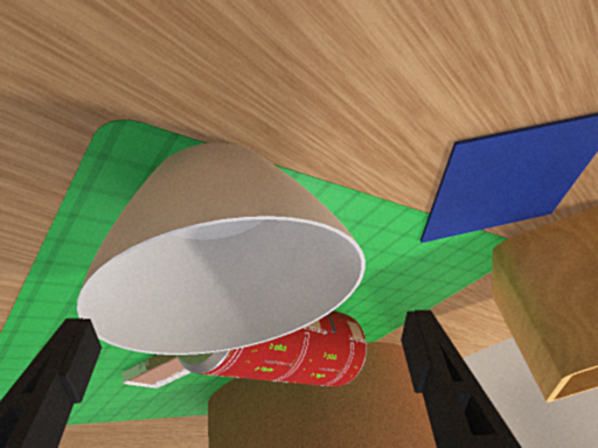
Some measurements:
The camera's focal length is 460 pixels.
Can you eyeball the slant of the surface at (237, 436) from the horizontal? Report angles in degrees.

86 degrees

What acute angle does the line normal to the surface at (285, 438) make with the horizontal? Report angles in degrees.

3 degrees

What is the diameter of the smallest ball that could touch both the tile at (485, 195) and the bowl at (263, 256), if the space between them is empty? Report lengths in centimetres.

7.6 centimetres

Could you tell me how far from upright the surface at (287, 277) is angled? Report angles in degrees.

24 degrees

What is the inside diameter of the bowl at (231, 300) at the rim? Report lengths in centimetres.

10.0 centimetres

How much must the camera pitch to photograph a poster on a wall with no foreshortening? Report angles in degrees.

33 degrees

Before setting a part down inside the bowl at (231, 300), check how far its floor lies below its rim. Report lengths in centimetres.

4.7 centimetres

